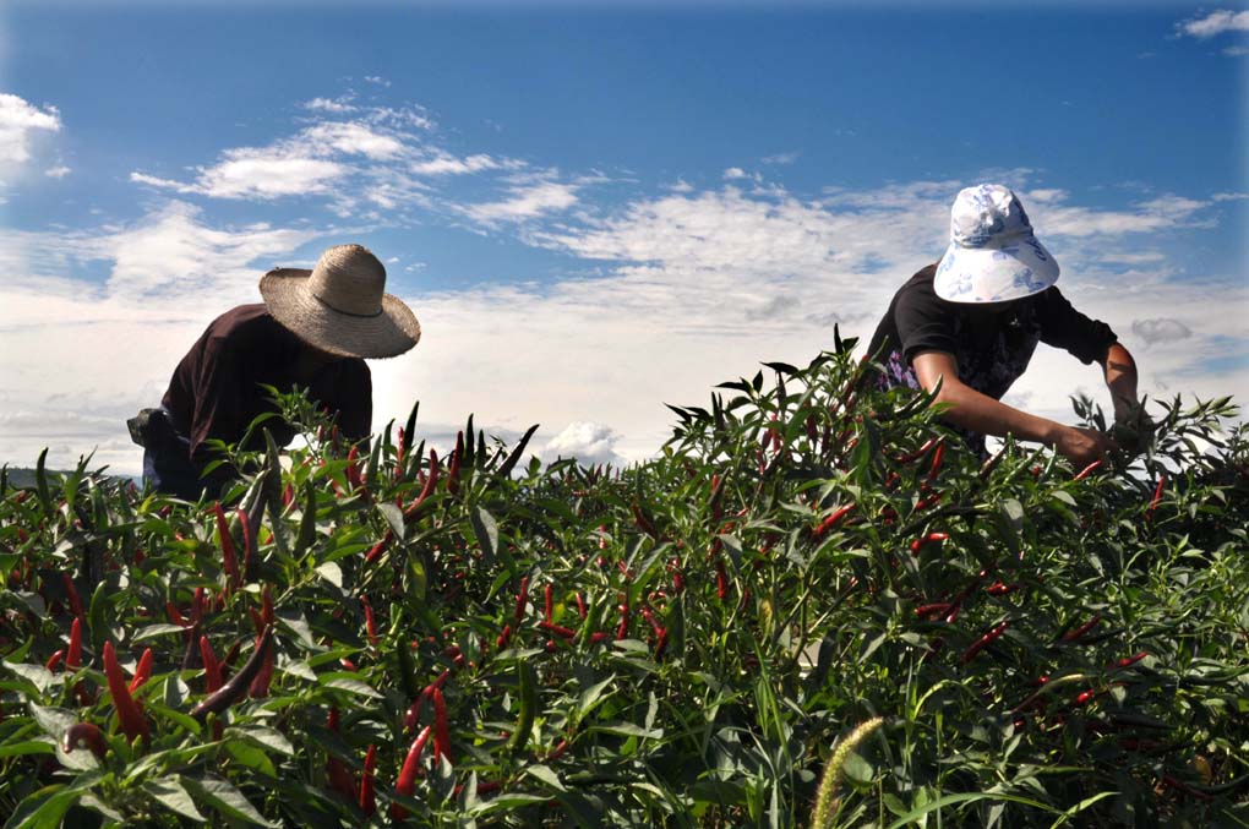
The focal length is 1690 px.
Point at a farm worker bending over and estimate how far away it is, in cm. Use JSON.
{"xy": [278, 358], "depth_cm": 394.8}
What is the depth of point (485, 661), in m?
2.133
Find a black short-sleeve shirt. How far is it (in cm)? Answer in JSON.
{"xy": [980, 333], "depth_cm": 355.5}
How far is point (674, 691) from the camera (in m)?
2.208
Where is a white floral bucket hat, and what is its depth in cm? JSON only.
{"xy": [992, 250], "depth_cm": 345.9}
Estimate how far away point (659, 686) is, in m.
2.215
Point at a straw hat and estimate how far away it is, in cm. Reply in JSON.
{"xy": [341, 305], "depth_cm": 407.7}
